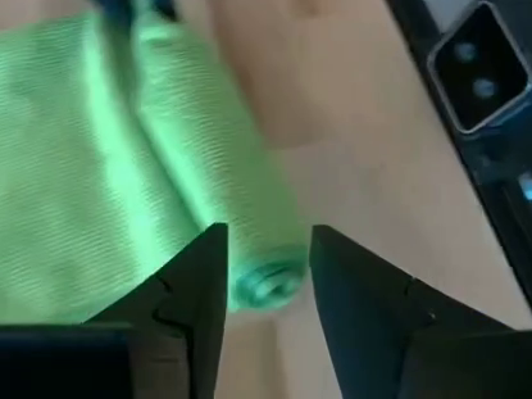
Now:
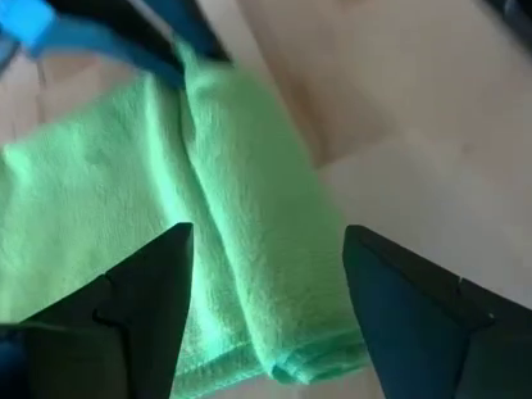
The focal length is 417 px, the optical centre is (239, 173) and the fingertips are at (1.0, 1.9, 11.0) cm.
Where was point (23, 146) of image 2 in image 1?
out of view
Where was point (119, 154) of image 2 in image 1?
[49, 89]
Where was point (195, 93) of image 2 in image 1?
[146, 42]
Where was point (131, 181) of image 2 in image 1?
[62, 118]
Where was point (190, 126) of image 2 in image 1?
[136, 73]
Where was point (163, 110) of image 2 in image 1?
[106, 52]
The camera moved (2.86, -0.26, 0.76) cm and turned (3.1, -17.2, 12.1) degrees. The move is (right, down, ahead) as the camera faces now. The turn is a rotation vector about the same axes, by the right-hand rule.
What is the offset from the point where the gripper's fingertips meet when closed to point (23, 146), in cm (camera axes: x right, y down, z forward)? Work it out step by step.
In image 1: out of view, so can't triangulate
Depth by eye ≈ 23.3 cm
Right of the camera = (x - centre x) * depth / focal length = (23 - 239) * 23.3 / 417 = -12.1 cm
Down from the camera = (y - centre y) * depth / focal length = (146 - 173) * 23.3 / 417 = -1.5 cm
From the fingertips = (right, down, depth) - fingertips = (-12.1, -1.5, 23.3) - (1.0, 1.9, 11.0) = (-13.1, -3.4, 12.3) cm
Is that point where the fingertips would close? no
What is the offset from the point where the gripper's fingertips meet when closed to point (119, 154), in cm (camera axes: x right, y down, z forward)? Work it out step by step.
In image 1: (49, 89)
Lens distortion: small
Corrected for the turn = (49, 89) rotated by (-3.1, 17.2, -12.1) degrees = (176, 144)
Shift in x = 176 - 119 = 57 px
Pixels from centre = 176 - 239 = -63 px
Depth = (focal length * move right - pixels from centre * move ahead) / shift = (417 * 2.86 - (-63) * 0.76) / 57 = (1192.62 - (-47.88)) / 57 = 1240.5 / 57 = 21.8 cm
Right of the camera = (x - centre x) * depth / focal length = (119 - 239) * 21.8 / 417 = -6.3 cm
Down from the camera = (y - centre y) * depth / focal length = (154 - 173) * 21.8 / 417 = -1.0 cm
From the fingertips = (right, down, depth) - fingertips = (-6.3, -1.0, 21.8) - (1.0, 1.9, 11.0) = (-7.3, -2.9, 10.8) cm
Is that point where the fingertips would close? no
